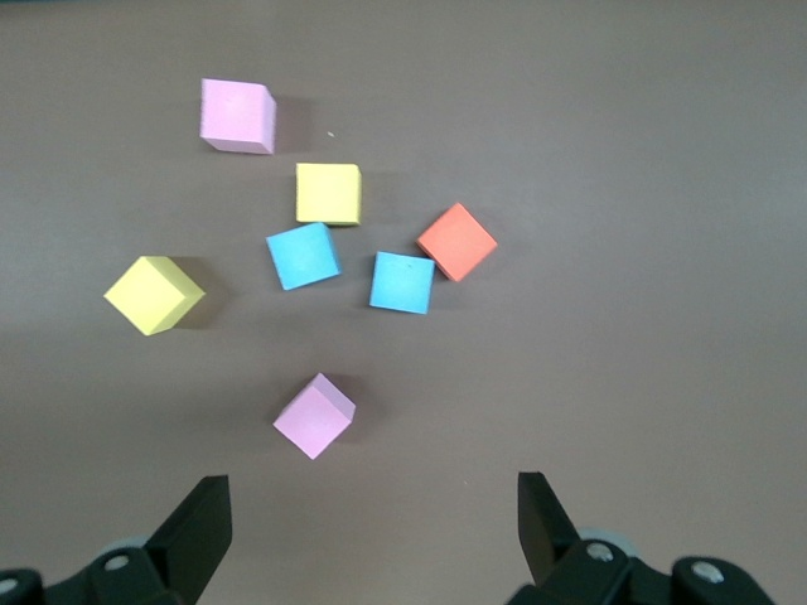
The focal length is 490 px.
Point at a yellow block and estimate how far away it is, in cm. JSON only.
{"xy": [153, 295], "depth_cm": 51.5}
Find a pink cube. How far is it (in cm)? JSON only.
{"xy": [240, 110], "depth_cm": 50.3}
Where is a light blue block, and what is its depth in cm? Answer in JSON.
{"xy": [304, 252], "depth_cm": 51.8}
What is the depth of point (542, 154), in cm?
57.0
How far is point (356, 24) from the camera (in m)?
0.55
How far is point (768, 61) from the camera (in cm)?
56.6
